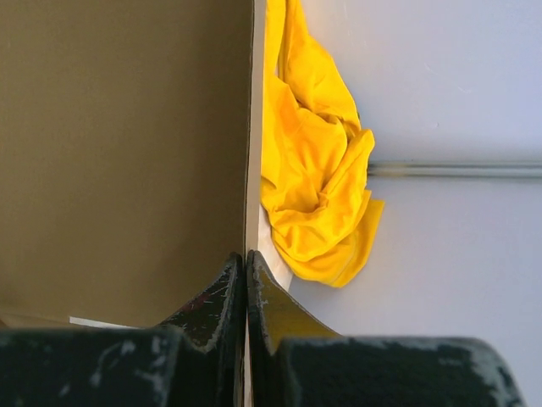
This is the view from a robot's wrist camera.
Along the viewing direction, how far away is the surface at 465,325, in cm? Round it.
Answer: 60 cm
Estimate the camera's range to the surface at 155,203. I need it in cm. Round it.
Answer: 22 cm
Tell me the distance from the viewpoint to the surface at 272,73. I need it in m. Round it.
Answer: 0.52 m
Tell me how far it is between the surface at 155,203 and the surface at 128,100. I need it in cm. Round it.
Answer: 6 cm
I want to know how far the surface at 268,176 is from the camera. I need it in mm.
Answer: 511 mm
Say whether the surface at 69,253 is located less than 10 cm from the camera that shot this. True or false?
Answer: false
